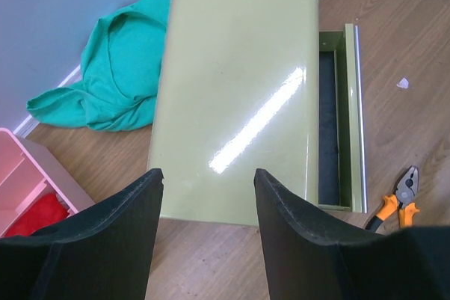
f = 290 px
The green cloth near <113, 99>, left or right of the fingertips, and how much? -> Left by 15.6 centimeters
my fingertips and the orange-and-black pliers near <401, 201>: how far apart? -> 34.2 centimeters
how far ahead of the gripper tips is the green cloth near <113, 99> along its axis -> 25.3 centimeters
